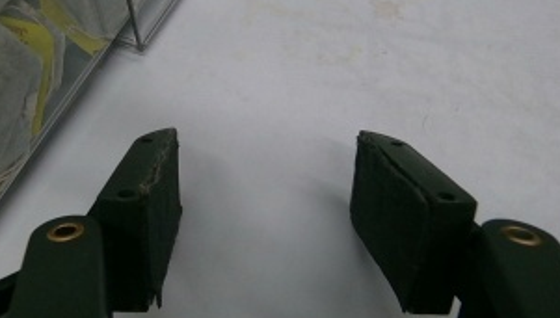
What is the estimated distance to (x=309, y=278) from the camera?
4.15 inches

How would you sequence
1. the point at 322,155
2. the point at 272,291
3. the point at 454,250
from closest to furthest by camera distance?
1. the point at 454,250
2. the point at 272,291
3. the point at 322,155

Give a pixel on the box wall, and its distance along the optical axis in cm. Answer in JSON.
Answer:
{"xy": [120, 28], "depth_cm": 12.1}

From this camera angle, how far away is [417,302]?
0.252 feet

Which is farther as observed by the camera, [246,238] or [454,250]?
[246,238]

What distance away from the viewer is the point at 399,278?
8.0 centimetres

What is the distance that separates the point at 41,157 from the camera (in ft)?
0.361

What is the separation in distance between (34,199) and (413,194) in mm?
96

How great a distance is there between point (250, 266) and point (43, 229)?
2.19 inches

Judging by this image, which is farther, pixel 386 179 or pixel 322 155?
pixel 322 155

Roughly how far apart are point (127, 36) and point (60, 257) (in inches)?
3.69

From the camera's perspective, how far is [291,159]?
0.121 metres

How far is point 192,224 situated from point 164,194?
0.031m

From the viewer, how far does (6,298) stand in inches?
2.27

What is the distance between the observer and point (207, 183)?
0.114m

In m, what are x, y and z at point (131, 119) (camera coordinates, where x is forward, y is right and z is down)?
(0.120, -0.046, -0.012)

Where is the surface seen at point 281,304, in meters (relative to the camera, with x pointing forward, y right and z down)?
(0.101, 0.000, 0.036)

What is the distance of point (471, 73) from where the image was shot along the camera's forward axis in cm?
14.6
